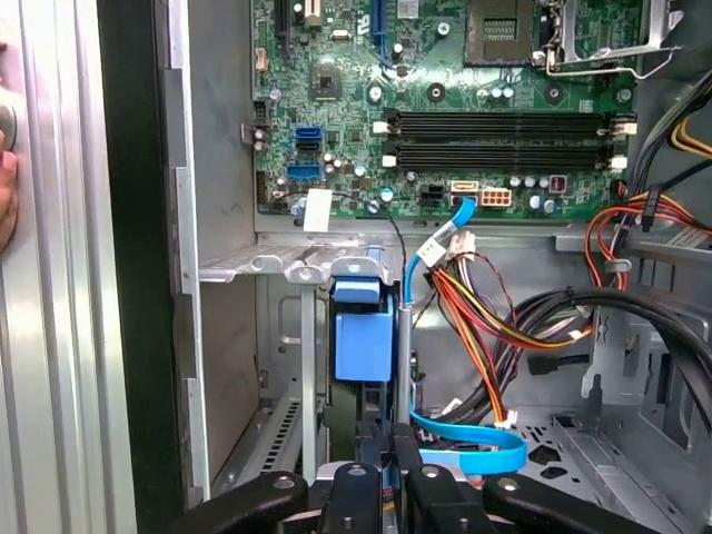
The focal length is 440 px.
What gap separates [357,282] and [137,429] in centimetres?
9.8

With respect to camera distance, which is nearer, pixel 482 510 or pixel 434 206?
pixel 482 510

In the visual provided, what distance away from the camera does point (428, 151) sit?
286 mm

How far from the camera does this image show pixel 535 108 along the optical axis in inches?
11.15

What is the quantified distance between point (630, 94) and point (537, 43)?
6.7cm

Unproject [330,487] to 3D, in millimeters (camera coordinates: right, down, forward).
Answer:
(-6, 54, 111)

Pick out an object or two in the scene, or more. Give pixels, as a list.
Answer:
- flat blue cable [496, 458]

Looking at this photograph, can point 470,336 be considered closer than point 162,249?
No

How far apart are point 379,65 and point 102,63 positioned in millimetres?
186

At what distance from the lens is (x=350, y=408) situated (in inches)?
6.96

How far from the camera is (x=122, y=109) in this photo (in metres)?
0.144

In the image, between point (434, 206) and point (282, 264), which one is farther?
point (434, 206)

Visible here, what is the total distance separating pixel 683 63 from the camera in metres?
0.257

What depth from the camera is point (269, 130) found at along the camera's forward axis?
295 millimetres

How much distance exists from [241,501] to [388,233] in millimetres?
232

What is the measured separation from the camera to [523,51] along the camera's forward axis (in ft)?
0.909

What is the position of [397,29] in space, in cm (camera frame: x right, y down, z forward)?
(2.7, -15.7, 28.1)

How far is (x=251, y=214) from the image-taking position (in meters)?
0.308
